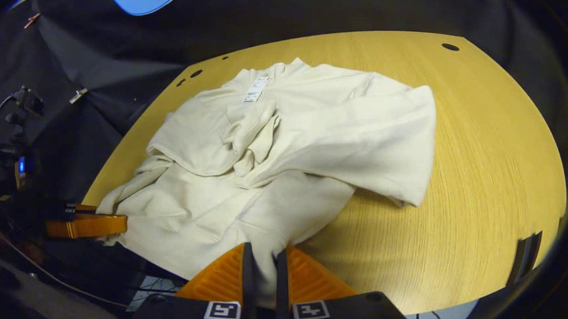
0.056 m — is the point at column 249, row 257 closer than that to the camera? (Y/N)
N
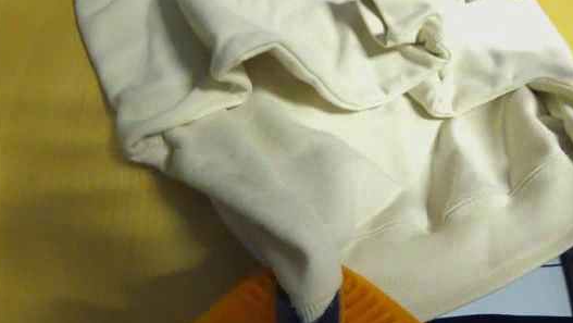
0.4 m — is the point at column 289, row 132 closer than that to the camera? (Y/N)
Y
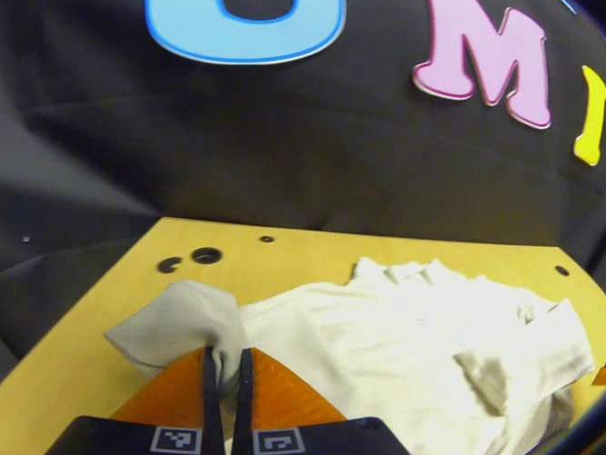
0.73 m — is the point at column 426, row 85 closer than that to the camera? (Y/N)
Y
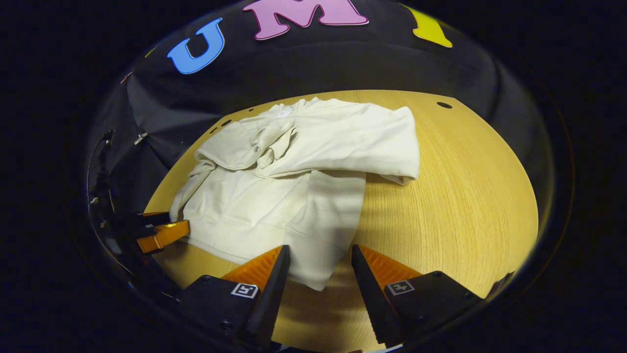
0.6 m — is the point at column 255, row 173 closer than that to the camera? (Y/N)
Y
